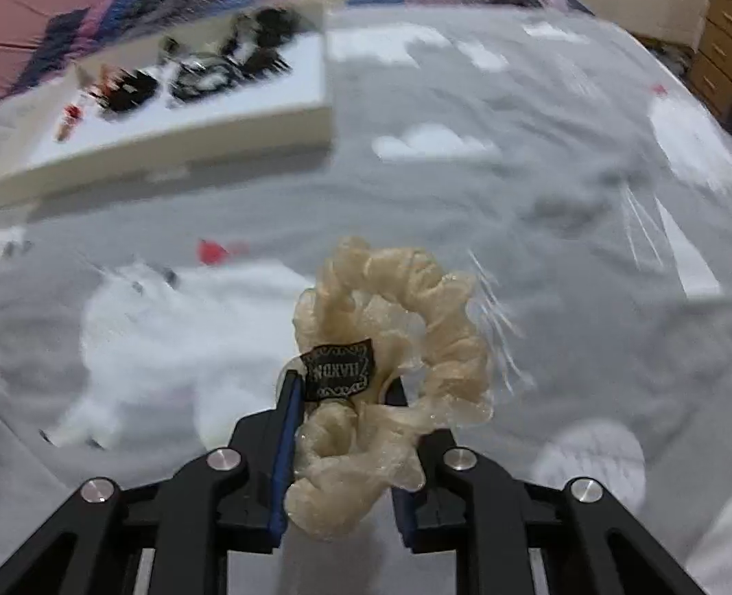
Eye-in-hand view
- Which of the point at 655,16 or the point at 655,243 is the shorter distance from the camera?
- The point at 655,243
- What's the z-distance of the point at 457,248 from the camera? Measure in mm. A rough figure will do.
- 217 millimeters
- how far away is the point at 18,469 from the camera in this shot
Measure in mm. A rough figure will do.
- 156 millimeters
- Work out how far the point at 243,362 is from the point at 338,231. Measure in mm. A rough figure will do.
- 88 millimeters
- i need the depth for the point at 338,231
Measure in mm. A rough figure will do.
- 229 millimeters
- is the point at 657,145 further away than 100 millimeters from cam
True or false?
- True
